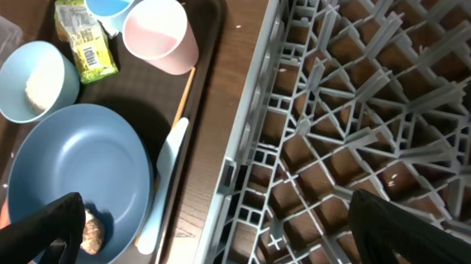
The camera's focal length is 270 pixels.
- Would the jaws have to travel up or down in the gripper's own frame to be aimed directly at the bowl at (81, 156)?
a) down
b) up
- a
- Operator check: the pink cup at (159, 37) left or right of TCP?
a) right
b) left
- b
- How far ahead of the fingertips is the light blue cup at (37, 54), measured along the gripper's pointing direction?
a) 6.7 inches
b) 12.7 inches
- b
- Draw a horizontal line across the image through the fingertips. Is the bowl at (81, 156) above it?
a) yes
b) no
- a
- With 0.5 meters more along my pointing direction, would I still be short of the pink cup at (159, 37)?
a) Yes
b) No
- b
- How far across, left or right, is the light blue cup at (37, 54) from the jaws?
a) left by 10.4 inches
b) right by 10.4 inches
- a
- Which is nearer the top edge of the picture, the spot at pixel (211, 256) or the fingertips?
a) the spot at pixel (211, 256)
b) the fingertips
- b
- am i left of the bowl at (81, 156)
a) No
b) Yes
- a
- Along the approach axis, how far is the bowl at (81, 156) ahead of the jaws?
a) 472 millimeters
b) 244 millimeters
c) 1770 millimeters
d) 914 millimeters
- b
